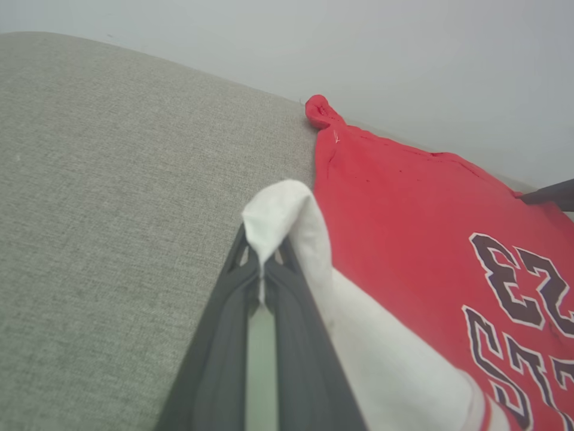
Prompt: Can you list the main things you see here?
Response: Gripper, white cloth, red garment, grey surface, pale wall

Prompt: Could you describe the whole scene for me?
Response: A dark gripper is pinching a piece of white fabric above a grey, textured surface. A red garment with dark, white-edged lettering lies spread out to the right. A plain pale wall is in the background.

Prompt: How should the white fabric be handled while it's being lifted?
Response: Keep a firm pinch on it and lift slowly so it doesn't slip or snag.

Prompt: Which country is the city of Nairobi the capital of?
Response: Kenya

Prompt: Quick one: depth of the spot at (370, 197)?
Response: The spot at (370, 197) sits about 0.263 m away.

